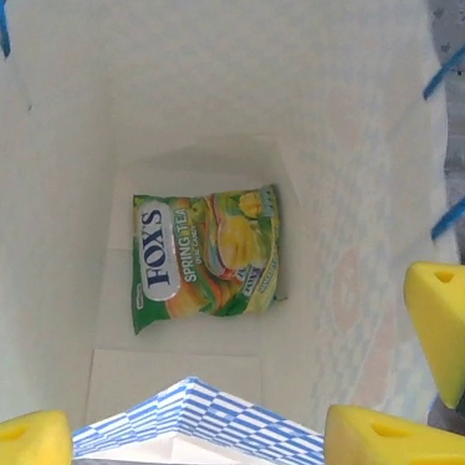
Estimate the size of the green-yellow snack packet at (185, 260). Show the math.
True size ≈ 12.9 cm
Opposite edges: (133, 264), (277, 253)
Size in the image = sqrt((277 - 133)^2 + (264 - 253)^2) = 144 px
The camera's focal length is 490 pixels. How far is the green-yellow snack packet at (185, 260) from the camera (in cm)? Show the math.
Depth = focal length * true size / size in the image = 490 * 12.9 / 144 = 43.9 cm
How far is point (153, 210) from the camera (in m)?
0.46
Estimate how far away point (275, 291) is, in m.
0.43
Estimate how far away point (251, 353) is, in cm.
44.0
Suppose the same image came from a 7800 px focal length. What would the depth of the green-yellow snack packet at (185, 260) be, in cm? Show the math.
Depth = focal length * true size / size in the image = 7800 * 12.9 / 144 = 698.8 cm
